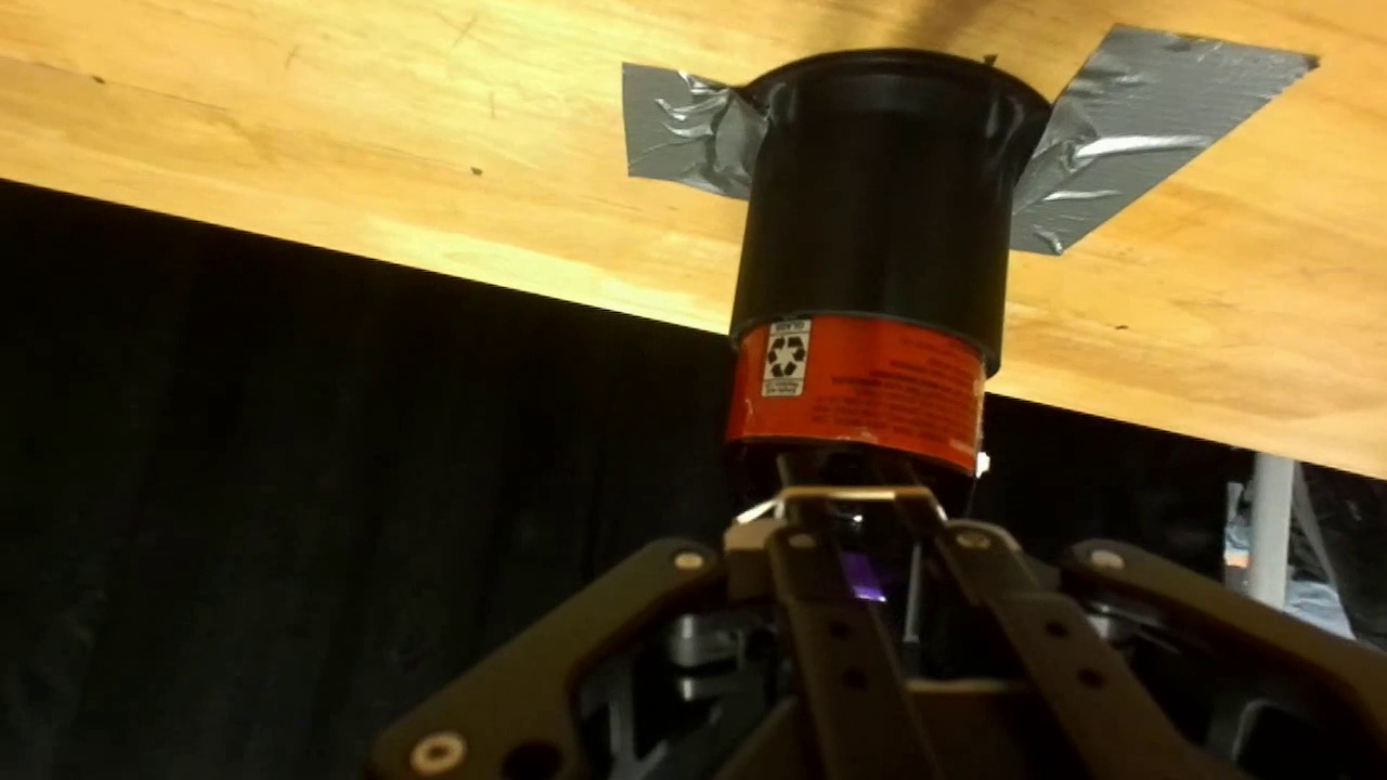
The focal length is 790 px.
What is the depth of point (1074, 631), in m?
0.097
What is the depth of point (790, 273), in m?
0.211
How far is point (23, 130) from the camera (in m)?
0.342
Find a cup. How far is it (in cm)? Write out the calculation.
Location: (861, 385)
Opposite edges: (729, 407), (980, 419)
Span in pixels = √((980 - 729)² + (419 - 407)²) = 251 px
Actual span ≈ 6.7 cm
Distance from the camera = focal length · actual span / span in pixels = 790 · 6.7 / 251 = 21.1 cm
